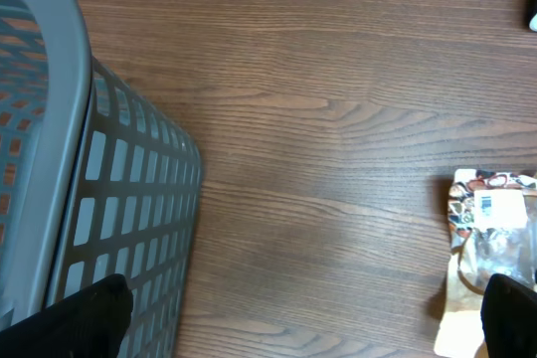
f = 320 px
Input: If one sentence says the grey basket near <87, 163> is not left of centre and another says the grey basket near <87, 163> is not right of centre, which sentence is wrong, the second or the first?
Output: the first
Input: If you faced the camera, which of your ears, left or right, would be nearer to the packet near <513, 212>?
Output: left
